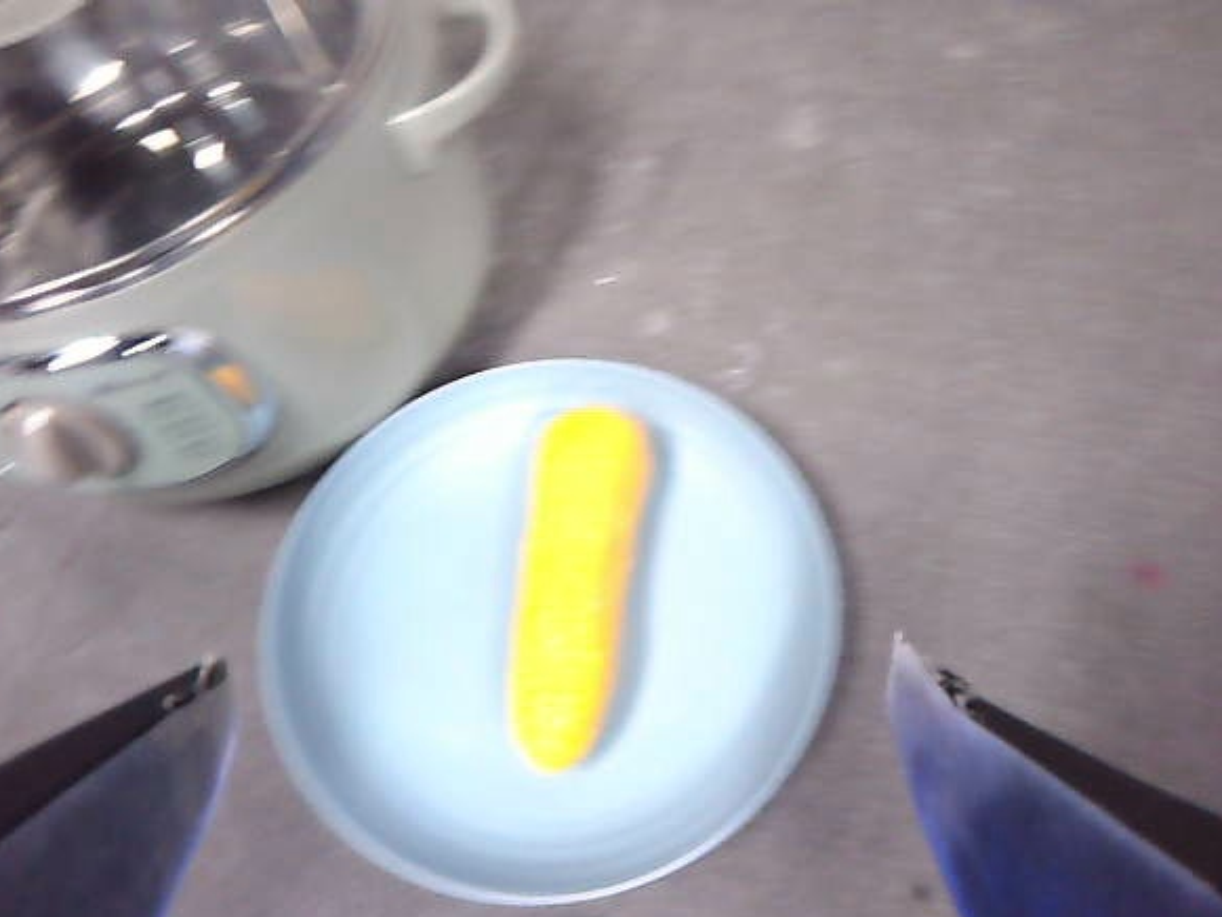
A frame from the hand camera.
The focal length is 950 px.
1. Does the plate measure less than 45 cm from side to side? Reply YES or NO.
YES
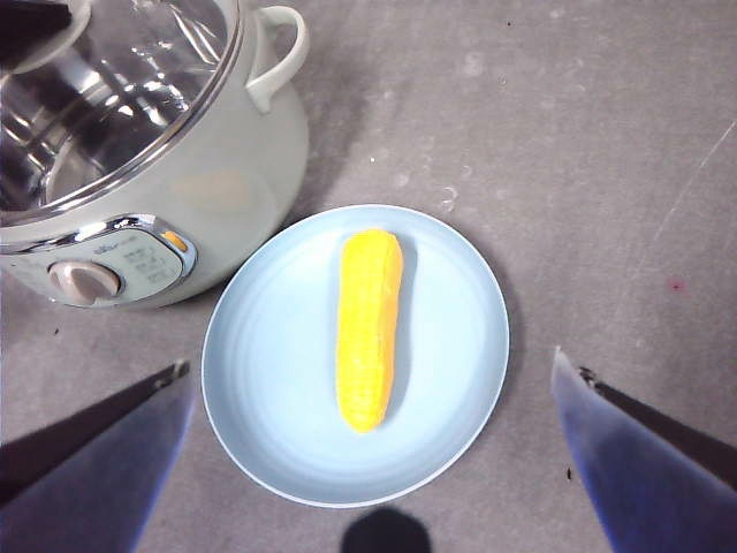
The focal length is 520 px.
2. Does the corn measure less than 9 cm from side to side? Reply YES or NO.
YES
